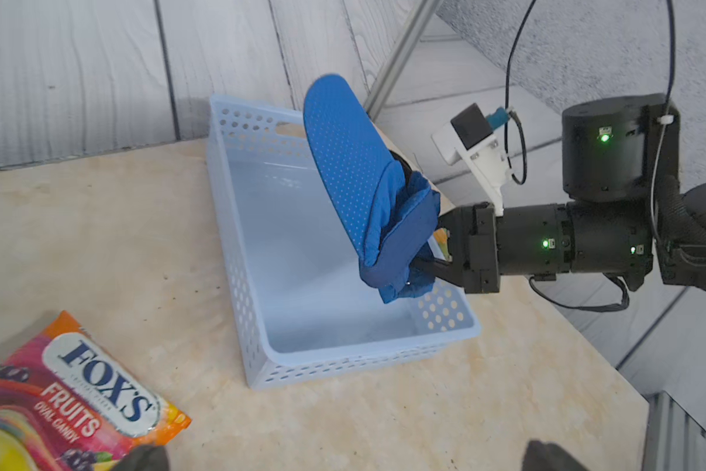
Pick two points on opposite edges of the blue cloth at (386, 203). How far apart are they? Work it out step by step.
True size ≈ 19.1 cm
Edge pixels: (334, 74), (423, 293)
Size in the image = √((423 − 334)² + (293 − 74)²) = 236 px
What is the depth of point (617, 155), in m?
0.264
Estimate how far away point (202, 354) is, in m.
0.359
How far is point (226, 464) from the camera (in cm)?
31.5
